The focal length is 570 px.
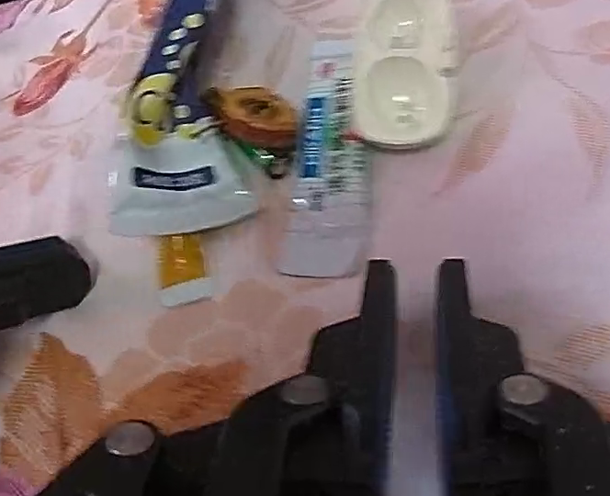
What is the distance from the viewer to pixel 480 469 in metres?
0.070

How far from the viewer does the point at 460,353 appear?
8.9 cm

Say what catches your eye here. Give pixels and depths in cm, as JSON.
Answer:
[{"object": "white tube", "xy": [326, 188], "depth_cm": 14.8}, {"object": "white pouch", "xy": [179, 188], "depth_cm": 14.8}, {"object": "crumpled brown wrapper", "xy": [257, 116], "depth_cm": 15.9}, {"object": "cream two-well tray", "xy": [404, 80], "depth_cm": 15.1}]

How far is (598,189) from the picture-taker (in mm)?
117

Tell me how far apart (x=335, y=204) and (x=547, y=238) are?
0.178 ft

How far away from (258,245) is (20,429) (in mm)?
82

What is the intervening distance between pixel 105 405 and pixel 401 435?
7.0 cm

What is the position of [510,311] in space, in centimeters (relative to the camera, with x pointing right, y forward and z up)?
(4.2, 11.3, -1.4)

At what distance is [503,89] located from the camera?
0.140 metres

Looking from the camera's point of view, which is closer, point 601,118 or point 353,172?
point 601,118

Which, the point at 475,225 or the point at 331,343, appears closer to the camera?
the point at 331,343

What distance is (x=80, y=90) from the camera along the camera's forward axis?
20.0 cm

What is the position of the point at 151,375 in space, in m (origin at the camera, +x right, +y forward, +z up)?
(-0.038, 0.131, -0.031)

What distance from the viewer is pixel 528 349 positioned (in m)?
0.108

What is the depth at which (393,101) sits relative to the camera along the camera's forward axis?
150mm

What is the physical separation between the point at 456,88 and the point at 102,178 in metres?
0.113

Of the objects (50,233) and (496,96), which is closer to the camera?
(496,96)

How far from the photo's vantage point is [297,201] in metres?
0.150
